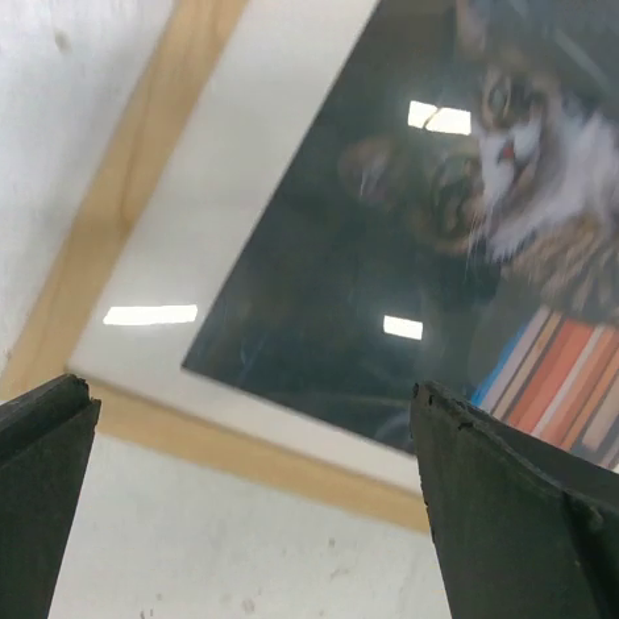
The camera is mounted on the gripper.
the pane at (540, 198) lateral offset from jaws	Right 0.145 m
